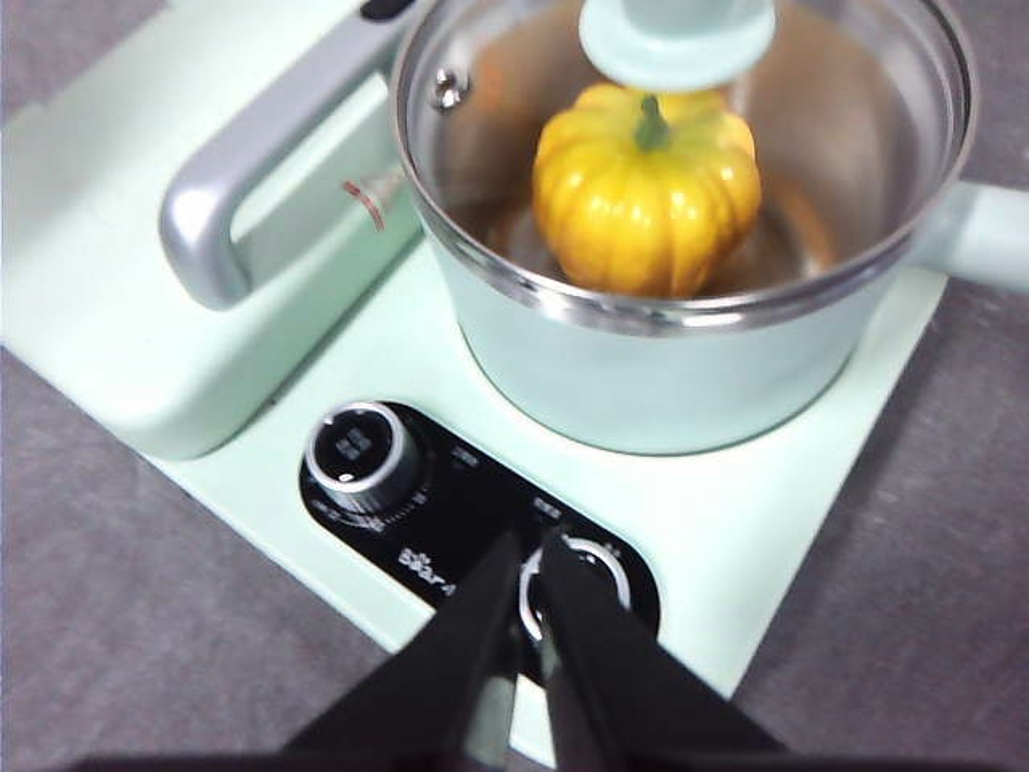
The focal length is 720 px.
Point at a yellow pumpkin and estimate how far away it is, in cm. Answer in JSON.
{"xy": [645, 177], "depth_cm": 23.7}
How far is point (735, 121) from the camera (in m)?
0.25
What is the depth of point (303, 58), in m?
0.25
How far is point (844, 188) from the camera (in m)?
0.24
